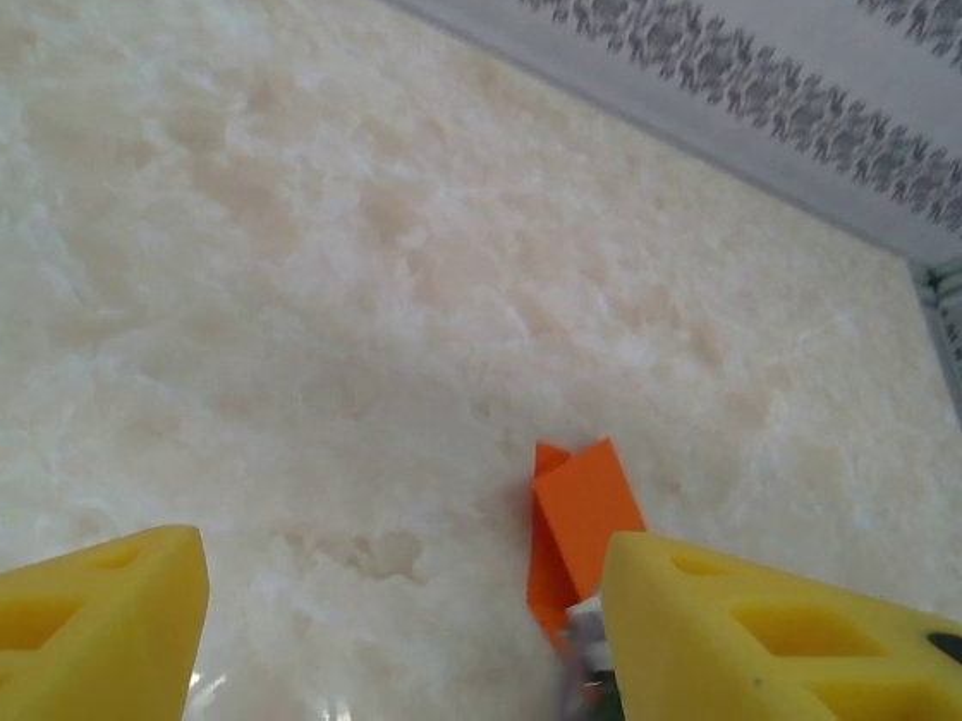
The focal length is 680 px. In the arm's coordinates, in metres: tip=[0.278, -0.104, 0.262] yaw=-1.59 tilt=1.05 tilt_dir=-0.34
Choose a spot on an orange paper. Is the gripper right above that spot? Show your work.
Orange paper: at (586, 505)
Where the gripper would land: (127, 644)
Offset right in the image ≈ 0.222 m
Offset up in the image ≈ 0.075 m
Image right, in the arm's axes = (cos(yaw), sin(yaw)) = (cos(-1.59), sin(-1.59)) = (-0.019, -1.000)
Image up, in the arm's axes = (-sin(yaw), cos(yaw)) = (1.000, -0.019)
Move = offset right · image right + offset up · image up = 0.222 · (-0.019, -1.000) + 0.075 · (1.000, -0.019) = (0.071, -0.223) m
Goal = tip + move = (0.278, -0.104) + (0.071, -0.223) = (0.349, -0.327) m
Length of the move = √(0.071² + (-0.223)²) = 0.234 m
Lined up (within 0.02 m)? 0.234 ≥ 0.02, so no
